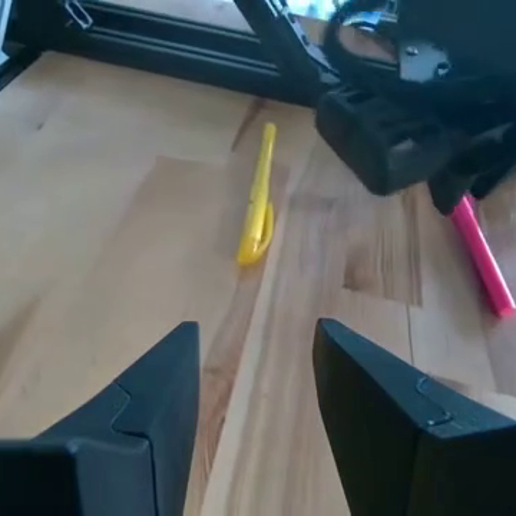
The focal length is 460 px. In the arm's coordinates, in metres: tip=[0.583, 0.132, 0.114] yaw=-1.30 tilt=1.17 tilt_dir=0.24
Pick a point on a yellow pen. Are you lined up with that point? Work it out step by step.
Yellow pen: pixel (255, 215)
Going straight down, the gripper lands at: (217, 493)
Gap right in the picture ≈ 0.022 m
Gap up in the picture ≈ 0.146 m
Picture right, in the arm's axes = (cos(yaw), sin(yaw)) = (cos(-1.30), sin(-1.30)) = (0.267, -0.964)
Picture up, in the arm's axes = (-sin(yaw), cos(yaw)) = (0.964, 0.267)
Move = gap right · picture right + gap up · picture up = 0.022 · (0.267, -0.964) + 0.146 · (0.964, 0.267) = (0.147, 0.018) m
Target = tip + move = (0.583, 0.132) + (0.147, 0.018) = (0.730, 0.150) m
Distance to move = √(0.147² + 0.018²) = 0.148 m
Lined up (within 0.02 m)? 0.148 ≥ 0.02, so no
